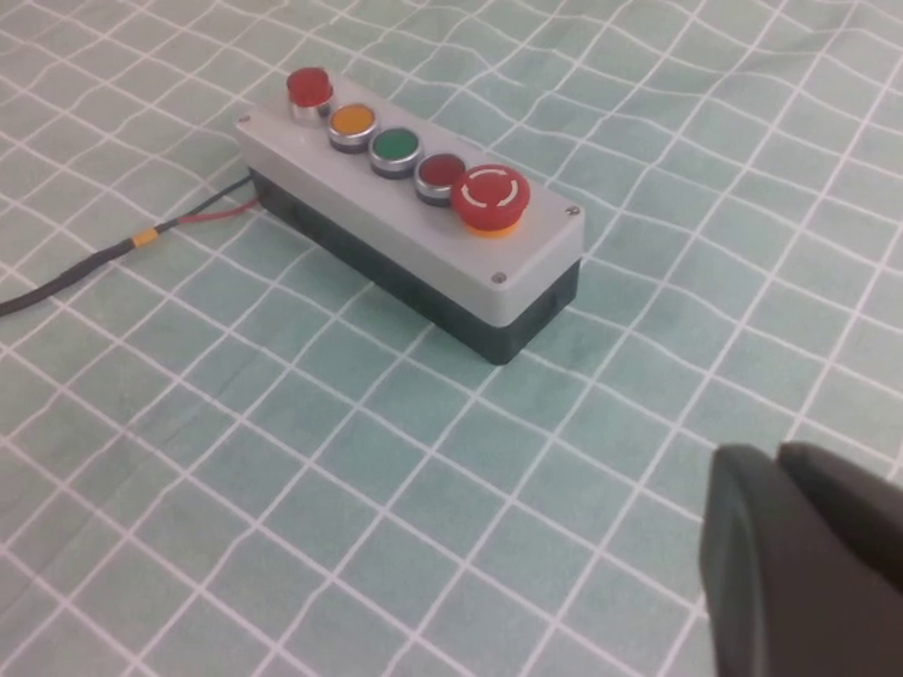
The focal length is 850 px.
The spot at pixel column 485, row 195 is 3.3 in above the table.
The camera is 14.9 in above the table.
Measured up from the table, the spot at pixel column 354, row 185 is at 2.5 in.
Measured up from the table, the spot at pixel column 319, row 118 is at 2.8 in.
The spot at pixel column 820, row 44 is 0.0 in above the table.
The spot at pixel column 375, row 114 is 3.0 in above the table.
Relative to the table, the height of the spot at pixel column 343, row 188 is 2.5 in.
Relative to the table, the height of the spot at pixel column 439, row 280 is 1.7 in.
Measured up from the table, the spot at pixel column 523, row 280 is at 2.3 in.
